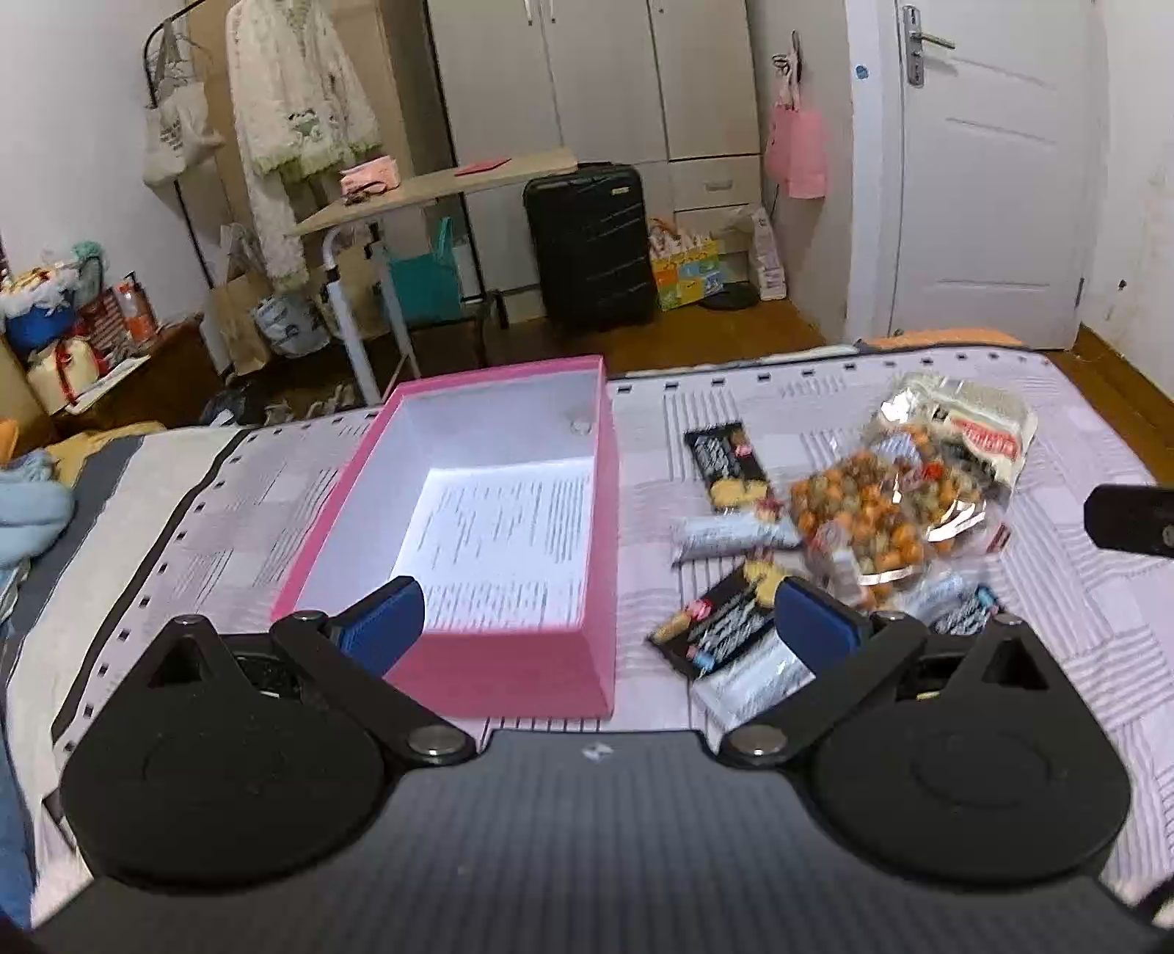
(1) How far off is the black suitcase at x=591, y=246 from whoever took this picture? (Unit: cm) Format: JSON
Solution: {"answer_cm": 156.1}
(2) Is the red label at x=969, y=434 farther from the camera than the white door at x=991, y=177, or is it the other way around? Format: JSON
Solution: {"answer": "white door"}
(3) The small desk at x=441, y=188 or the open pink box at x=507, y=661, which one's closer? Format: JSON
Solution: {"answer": "open pink box"}
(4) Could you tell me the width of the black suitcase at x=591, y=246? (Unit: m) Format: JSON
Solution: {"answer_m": 0.342}
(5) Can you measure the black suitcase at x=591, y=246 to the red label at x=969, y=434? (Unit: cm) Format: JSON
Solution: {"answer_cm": 134.6}
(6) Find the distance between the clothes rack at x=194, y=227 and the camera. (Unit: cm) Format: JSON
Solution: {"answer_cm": 138.2}
